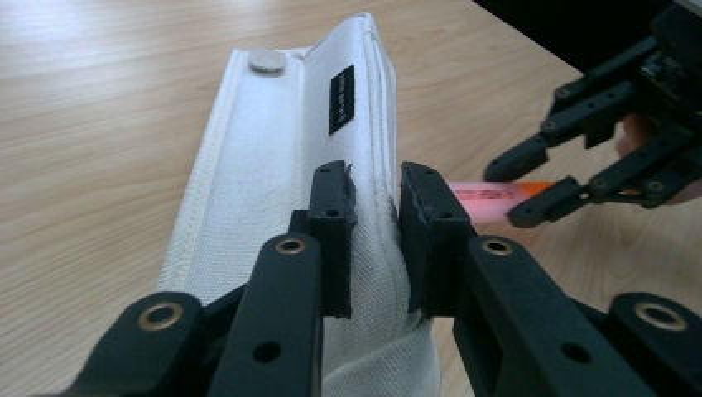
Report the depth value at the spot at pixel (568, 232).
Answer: 27.3 cm
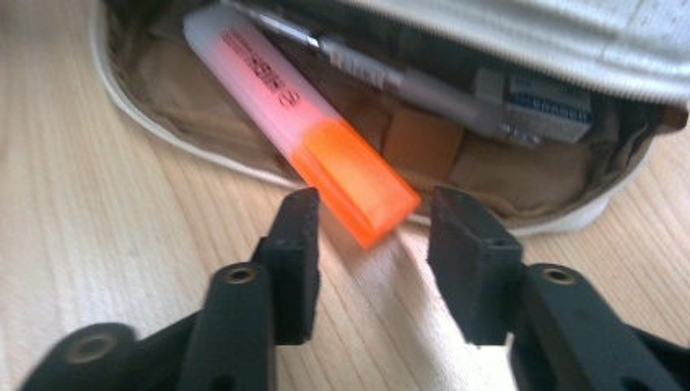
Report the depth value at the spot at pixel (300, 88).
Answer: 12.9 cm
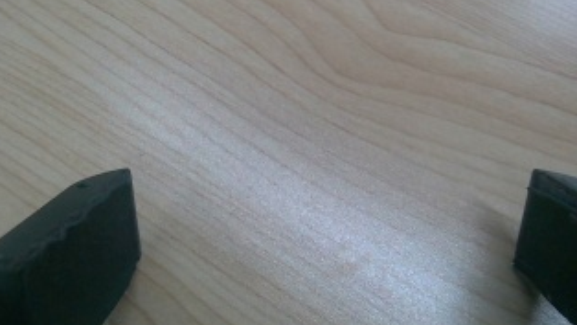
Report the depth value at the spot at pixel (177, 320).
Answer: 9.2 cm
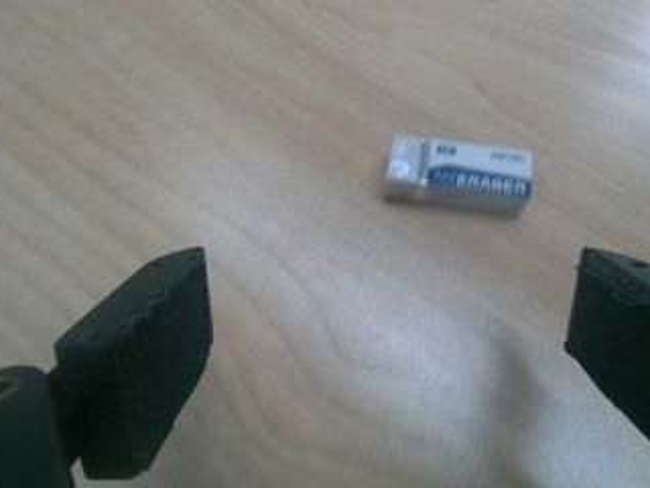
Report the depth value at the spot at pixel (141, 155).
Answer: 15.5 cm
